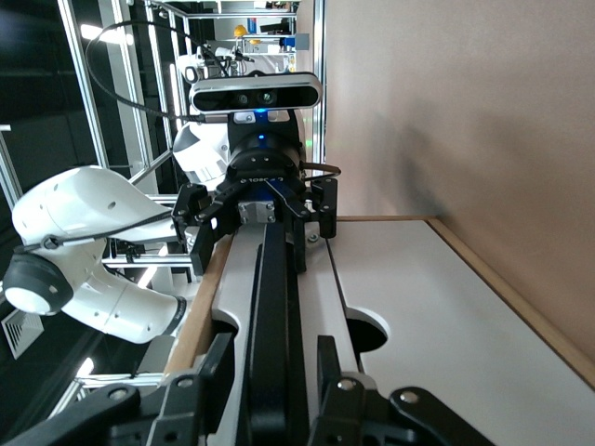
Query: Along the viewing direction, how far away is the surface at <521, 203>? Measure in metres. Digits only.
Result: 0.225
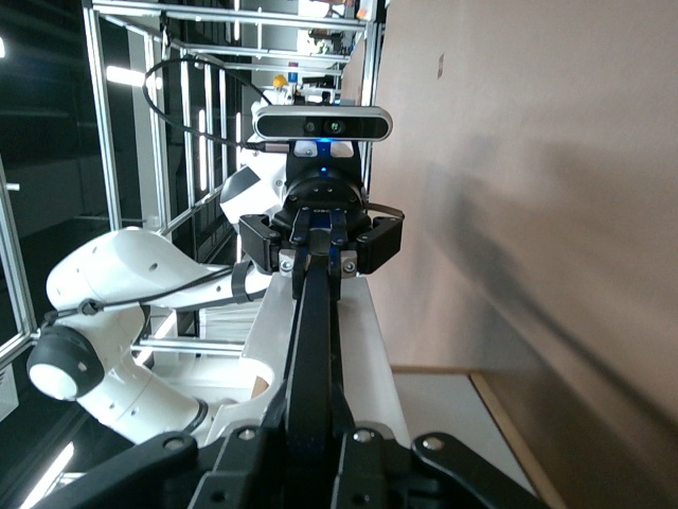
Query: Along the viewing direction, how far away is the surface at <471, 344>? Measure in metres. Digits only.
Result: 0.408
